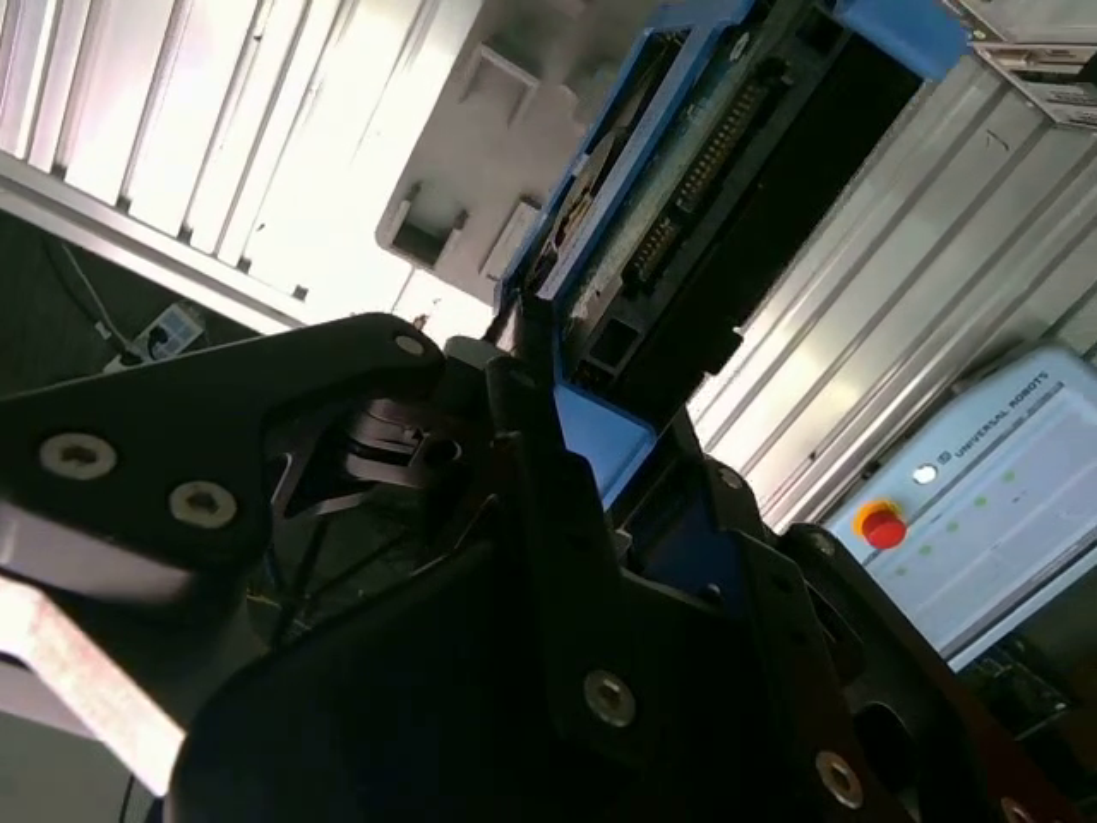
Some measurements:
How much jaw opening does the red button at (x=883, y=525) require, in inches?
~1.4 in
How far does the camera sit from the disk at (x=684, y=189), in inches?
~4.7 in
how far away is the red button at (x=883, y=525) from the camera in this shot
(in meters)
~0.500 m
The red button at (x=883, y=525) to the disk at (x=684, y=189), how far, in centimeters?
~45.9 cm
